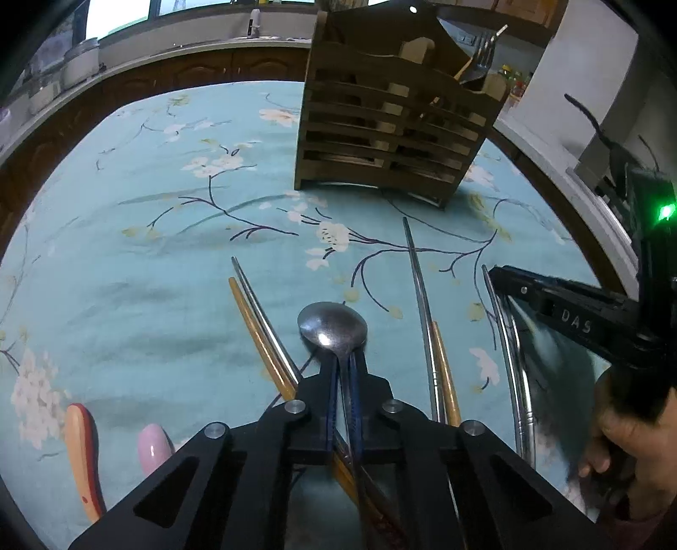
In camera coordinates, the point at [216, 251] has a depth of 15 centimeters.
Judging by eye, the point at [138, 412] is 10 centimeters from the camera.
Of the pair the point at [453, 404] and the point at [323, 245], the one farther out is the point at [323, 245].
The image puts the point at [206, 277] at a depth of 15 centimeters.
From the viewpoint of this photo, the point at [337, 356] is 12 centimeters away.
The vector from the point at [463, 386] to the point at [323, 245] has a length of 12 centimeters.
